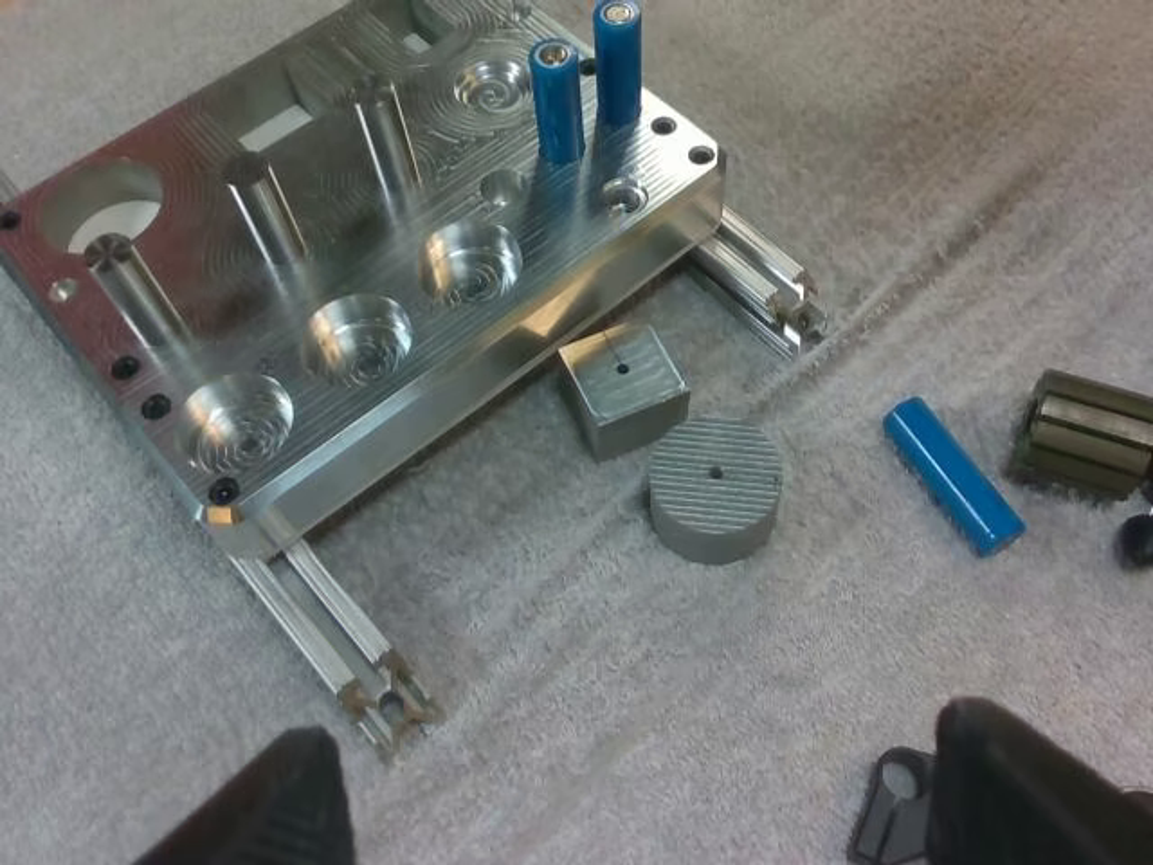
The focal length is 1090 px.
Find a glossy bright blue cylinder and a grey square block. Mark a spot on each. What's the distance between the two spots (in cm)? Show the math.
Glossy bright blue cylinder: at (959, 485), depth ~ 40.9 cm
Grey square block: at (626, 388), depth ~ 41.9 cm
Gap across the image ~ 12.9 cm
Depth gap = 41.9 - 40.9 = 1.0 cm
Distance = sqrt(gap across the image**2 + depth gap**2) = sqrt(12.9**2 + 1.0**2) = 12.9 cm
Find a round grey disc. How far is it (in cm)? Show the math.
Location: (714, 473)
Opposite edges: (716, 420), (716, 563)
Size in pixels = 563 - 420 = 143 px
Real size ~ 5.3 cm
Distance = focal length * real size / size in pixels = 1090 * 5.3 / 143 = 40.4 cm
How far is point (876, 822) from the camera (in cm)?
35.6
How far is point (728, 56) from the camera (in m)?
0.544
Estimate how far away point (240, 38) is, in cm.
56.6
